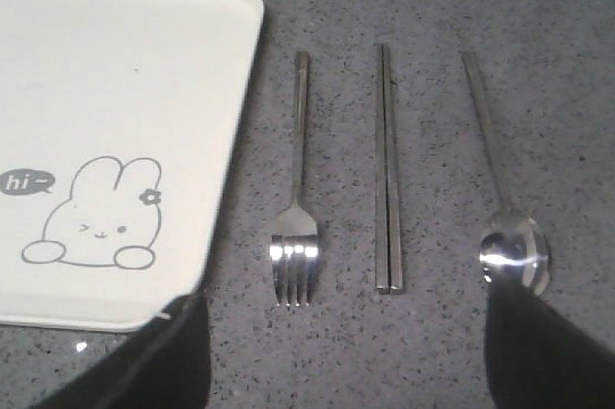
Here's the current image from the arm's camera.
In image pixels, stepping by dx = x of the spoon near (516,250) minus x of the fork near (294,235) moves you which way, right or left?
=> right
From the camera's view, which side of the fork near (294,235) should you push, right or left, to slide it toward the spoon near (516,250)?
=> left
